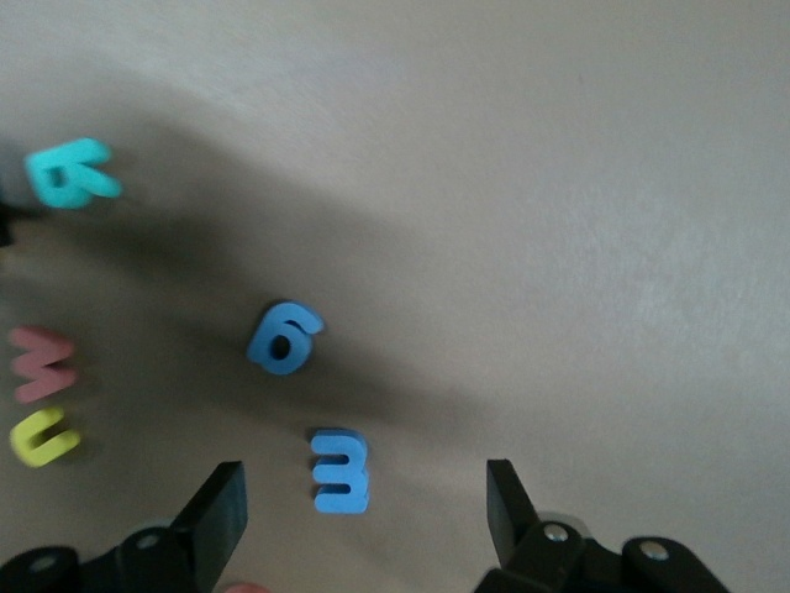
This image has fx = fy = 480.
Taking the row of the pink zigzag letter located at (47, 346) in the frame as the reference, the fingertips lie below it.
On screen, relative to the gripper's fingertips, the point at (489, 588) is lower.
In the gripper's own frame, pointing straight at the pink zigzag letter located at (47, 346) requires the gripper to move up.
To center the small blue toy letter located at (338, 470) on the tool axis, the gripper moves 1.5 cm left and 2.2 cm down.
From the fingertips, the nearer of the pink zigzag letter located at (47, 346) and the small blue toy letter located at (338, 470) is the small blue toy letter.
